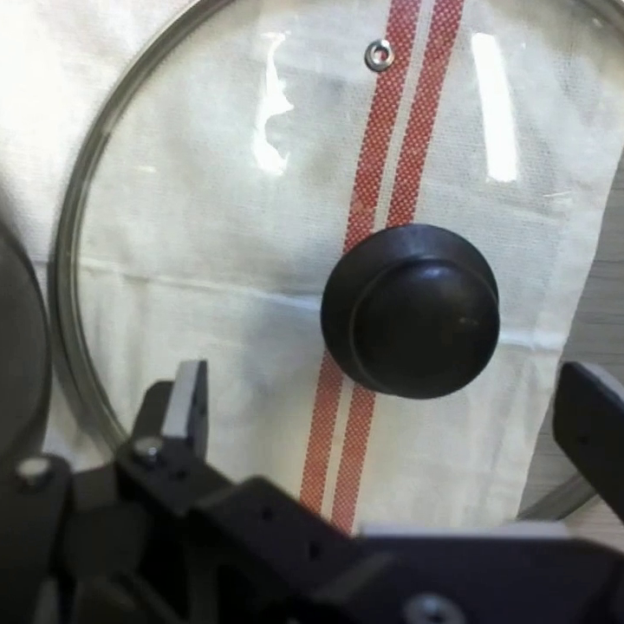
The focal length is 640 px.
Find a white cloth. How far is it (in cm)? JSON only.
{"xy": [225, 174], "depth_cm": 23.2}
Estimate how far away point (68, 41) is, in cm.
22.0
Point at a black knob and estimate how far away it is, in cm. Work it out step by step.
Pixel: (410, 319)
Endpoints: (321, 311), (497, 311)
Span in the image = 497 − 321 = 176 px
Real span ≈ 5.4 cm
Distance from the camera = focal length × real span / span in the image = 640 × 5.4 / 176 = 19.6 cm
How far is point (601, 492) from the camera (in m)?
0.14
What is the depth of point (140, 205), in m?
0.23
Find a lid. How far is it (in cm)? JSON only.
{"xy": [406, 146], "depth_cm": 23.1}
